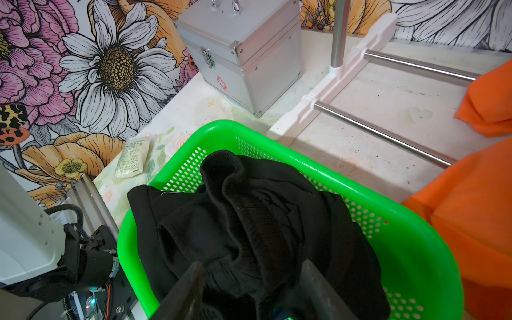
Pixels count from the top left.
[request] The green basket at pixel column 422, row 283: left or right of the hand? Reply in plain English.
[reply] Looks like right.
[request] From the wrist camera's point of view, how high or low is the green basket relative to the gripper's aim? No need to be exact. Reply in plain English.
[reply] I'd say 3 in down.
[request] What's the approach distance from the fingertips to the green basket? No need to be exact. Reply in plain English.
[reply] Looks like 2 in.
